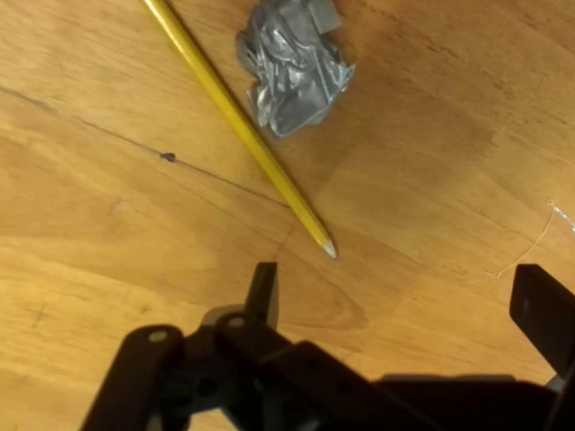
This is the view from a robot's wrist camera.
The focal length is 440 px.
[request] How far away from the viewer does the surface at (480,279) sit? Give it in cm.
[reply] Roughly 25.1 centimetres.
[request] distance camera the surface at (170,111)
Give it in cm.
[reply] 19.0 centimetres from the camera.
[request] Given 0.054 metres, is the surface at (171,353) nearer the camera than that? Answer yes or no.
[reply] No
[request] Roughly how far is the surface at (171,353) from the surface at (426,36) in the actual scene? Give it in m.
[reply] Around 0.157 metres.
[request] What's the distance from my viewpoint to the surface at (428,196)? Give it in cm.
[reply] Approximately 22.1 centimetres.
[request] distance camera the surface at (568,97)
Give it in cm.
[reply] 19.8 centimetres.
